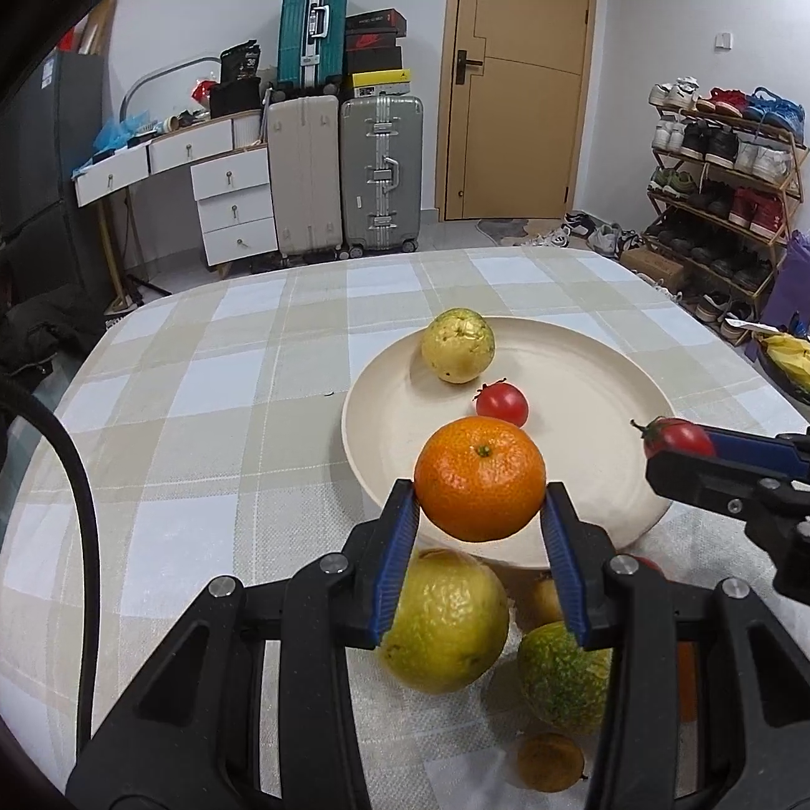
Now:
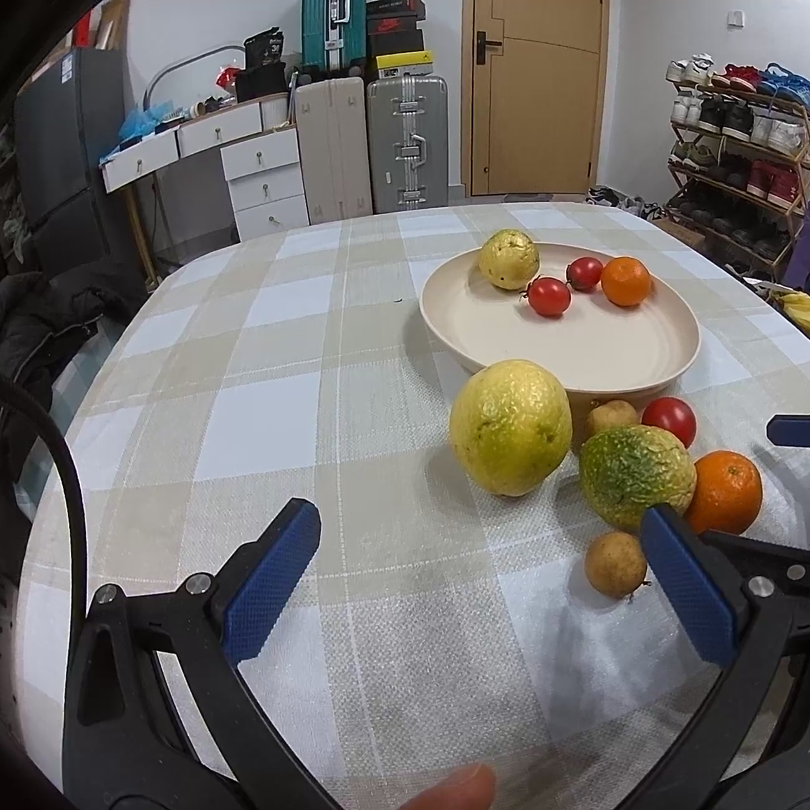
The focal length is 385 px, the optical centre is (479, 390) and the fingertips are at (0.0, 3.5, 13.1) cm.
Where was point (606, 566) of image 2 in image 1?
[536, 775]
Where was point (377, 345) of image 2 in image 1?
[300, 461]
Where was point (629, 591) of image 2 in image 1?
[560, 790]
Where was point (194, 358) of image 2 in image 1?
[119, 451]
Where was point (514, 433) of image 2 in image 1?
[428, 661]
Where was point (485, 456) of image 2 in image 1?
[399, 672]
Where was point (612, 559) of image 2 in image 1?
[542, 771]
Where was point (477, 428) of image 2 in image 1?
[386, 649]
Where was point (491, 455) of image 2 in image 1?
[404, 673]
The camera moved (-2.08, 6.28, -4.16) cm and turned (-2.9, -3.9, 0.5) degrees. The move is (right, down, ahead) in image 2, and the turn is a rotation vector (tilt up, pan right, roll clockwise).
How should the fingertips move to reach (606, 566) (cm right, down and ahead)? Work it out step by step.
Match in image 1: (536, 775)
Lens distortion: too large to triangulate
Depth ≈ 12.6 cm
Right of the camera ≈ 4.7 cm
Down from the camera ≈ 6.5 cm
From the fingertips = (right, down, depth) − fingertips = (4.7, 6.5, 12.6) − (0.0, 3.5, 13.1) = (4.7, 3.0, -0.5) cm
Between the fingers? no
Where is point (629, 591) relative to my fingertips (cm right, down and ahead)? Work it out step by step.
Match in image 1: (560, 790)
Lens distortion: too large to triangulate
Depth ≈ 12.3 cm
Right of the camera ≈ 5.7 cm
Down from the camera ≈ 7.6 cm
From the fingertips = (right, down, depth) − fingertips = (5.7, 7.6, 12.3) − (0.0, 3.5, 13.1) = (5.7, 4.1, -0.8) cm
Between the fingers? no
